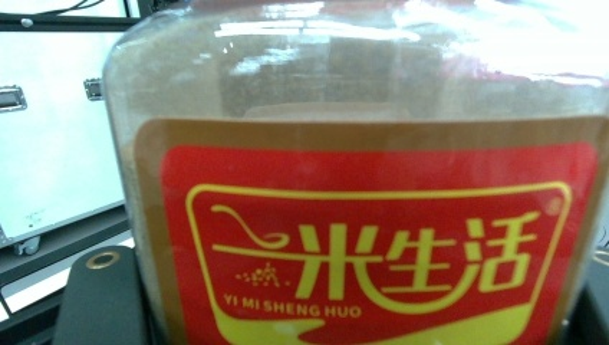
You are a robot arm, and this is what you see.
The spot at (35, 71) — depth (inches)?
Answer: About 52.1 inches.
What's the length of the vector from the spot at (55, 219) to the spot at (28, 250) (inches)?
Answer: About 6.7 inches.
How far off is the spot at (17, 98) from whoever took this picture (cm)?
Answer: About 130.5 centimeters.
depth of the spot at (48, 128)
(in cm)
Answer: About 140.1 centimeters.
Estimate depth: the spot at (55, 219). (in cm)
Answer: About 152.0 centimeters.
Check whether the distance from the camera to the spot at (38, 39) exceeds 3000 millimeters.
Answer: No.
